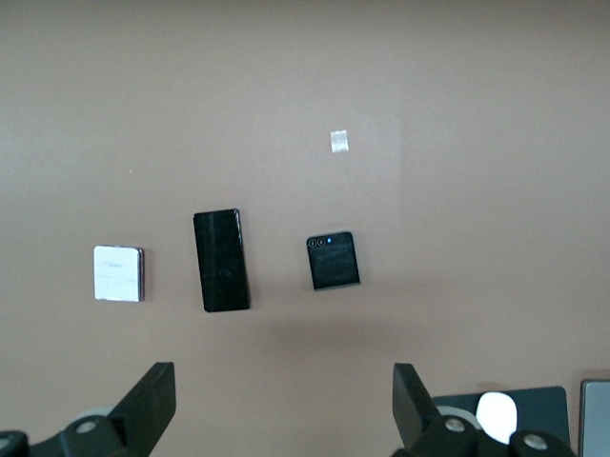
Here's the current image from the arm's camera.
Prompt: What's the camera's distance to the small black phone at <219, 243>? Tell me briefly.
Response: Maybe 567 millimetres.

Prompt: Left or right of the claw is the small black phone at <219, 243>? Answer in a sentence.
Response: Pretty sure it's left.

Prompt: How far above or below the gripper's pointing line is the small black phone at <219, 243> in the wrist camera image? Tell me briefly.
Response: Looks like 10 millimetres up.

